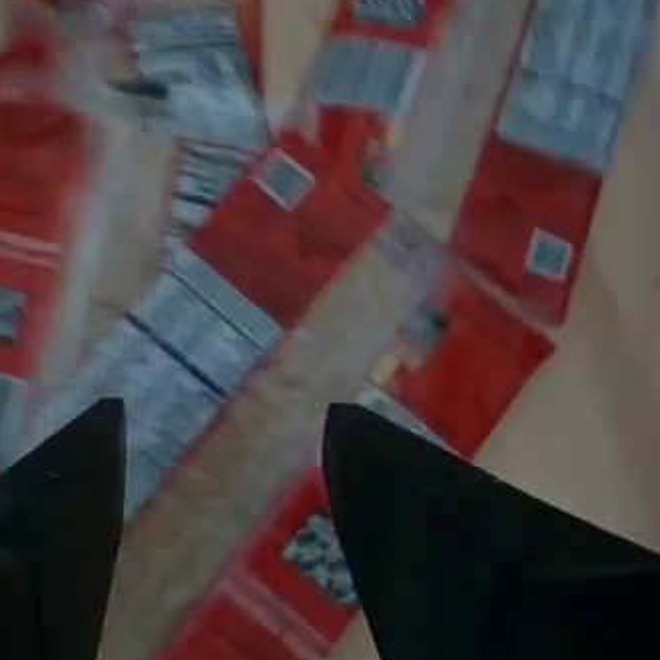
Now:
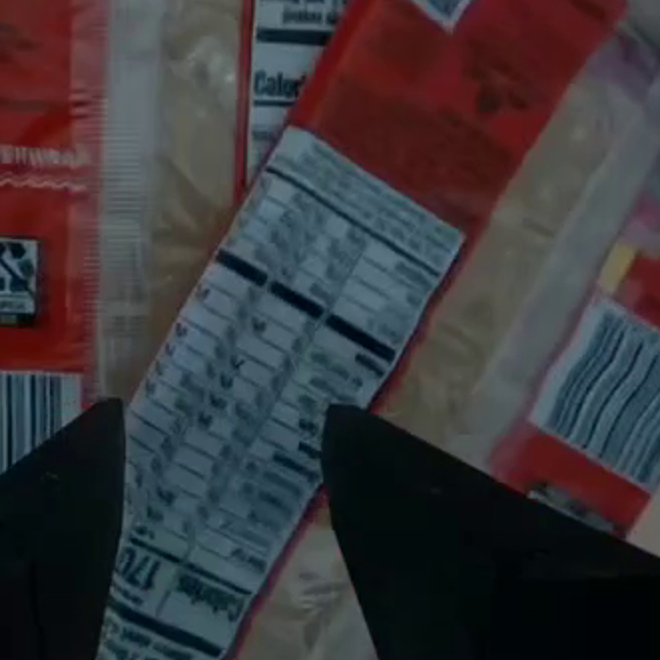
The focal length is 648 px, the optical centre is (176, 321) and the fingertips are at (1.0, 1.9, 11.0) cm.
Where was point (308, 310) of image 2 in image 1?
[176, 356]
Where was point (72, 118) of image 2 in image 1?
[58, 226]
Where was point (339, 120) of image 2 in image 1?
[214, 249]
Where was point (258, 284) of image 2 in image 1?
[147, 334]
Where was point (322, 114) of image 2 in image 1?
[204, 244]
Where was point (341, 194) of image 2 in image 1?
[207, 291]
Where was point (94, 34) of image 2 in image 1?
[82, 182]
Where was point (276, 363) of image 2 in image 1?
[149, 386]
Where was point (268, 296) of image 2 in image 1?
[151, 342]
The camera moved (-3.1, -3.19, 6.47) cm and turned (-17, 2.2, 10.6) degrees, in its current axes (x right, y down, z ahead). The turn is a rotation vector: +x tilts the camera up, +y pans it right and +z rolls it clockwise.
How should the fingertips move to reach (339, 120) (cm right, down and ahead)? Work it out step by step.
Match in image 1: (214, 249)
Lens distortion: small
With the camera's turn undone = (214, 249) rotated by (17, -2.2, -10.6) degrees = (157, 39)
Disparity in x = 157 - 339 = -182 px
Pixels from centre = 157 - 176 = -19 px
Depth = (focal length * move right - pixels from centre * move ahead) / disparity = (648 * (-3.1) - (-19) * 6.47) / (-182) = (-2008.8 - (-122.93)) / (-182) = -1885.87 / (-182) = 10.4 cm
Right of the camera = (x - centre x) * depth / focal length = (339 - 176) * 10.4 / 648 = 2.6 cm
Down from the camera = (y - centre y) * depth / focal length = (120 - 321) * 10.4 / 648 = -3.2 cm
From the fingertips = (right, down, depth) - fingertips = (2.6, -3.2, 10.4) - (1.0, 1.9, 11.0) = (1.6, -5.1, -0.6) cm
Would the fingertips close on that exact spot? no
